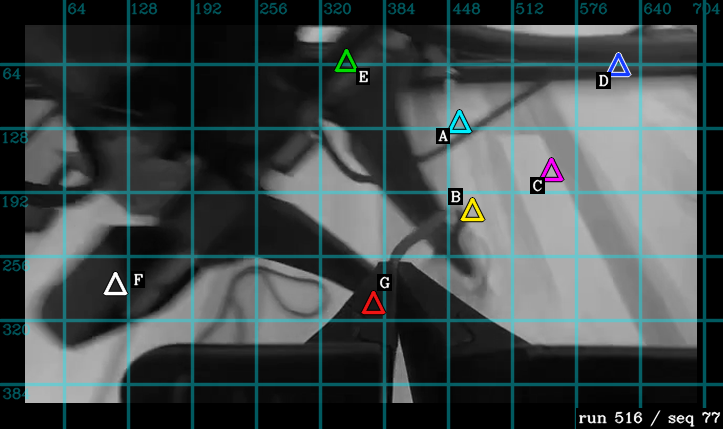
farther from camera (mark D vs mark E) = Mark D
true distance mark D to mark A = 23.0 cm
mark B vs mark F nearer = Mark F
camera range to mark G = 7.6 cm
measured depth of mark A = 38.2 cm
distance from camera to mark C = 32.9 cm
